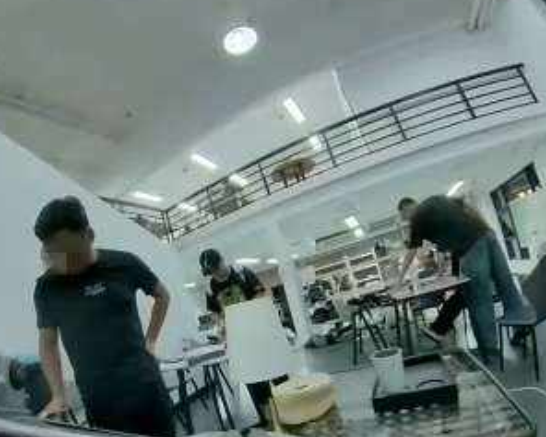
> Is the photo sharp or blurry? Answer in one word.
Blurry
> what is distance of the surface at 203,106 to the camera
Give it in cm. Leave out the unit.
584.3
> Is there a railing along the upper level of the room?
Yes, a dark railing runs along the upper level.
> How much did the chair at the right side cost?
The photo can't tell that.
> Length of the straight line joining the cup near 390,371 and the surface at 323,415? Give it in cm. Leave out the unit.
23.8
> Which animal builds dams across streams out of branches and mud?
The beaver
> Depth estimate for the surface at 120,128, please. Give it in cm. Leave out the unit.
579.0
